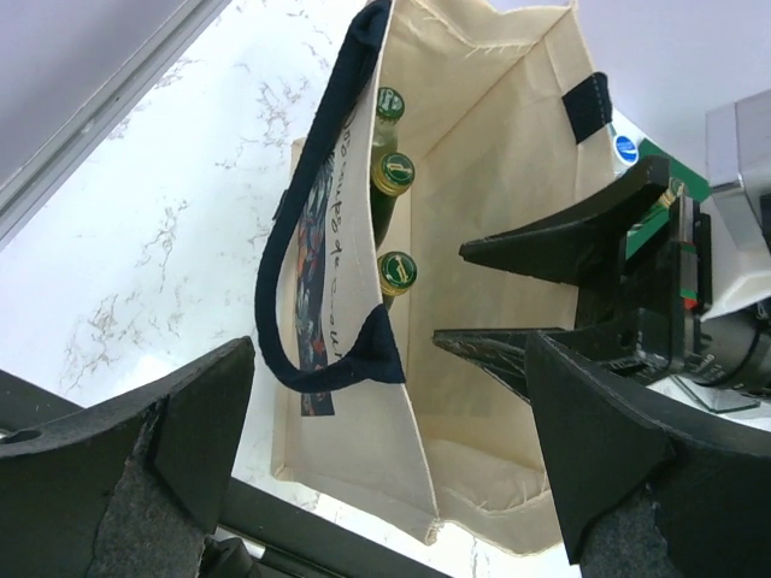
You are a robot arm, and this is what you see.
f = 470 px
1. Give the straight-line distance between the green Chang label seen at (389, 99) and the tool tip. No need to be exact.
Around 263 mm
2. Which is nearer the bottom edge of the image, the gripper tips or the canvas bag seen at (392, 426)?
The canvas bag seen at (392, 426)
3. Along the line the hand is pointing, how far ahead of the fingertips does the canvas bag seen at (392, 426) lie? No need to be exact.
Around 12 mm
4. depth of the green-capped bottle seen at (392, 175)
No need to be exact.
Around 319 mm
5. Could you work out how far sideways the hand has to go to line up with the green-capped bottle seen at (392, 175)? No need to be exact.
Right by 2 mm
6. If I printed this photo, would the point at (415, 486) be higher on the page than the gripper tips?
No
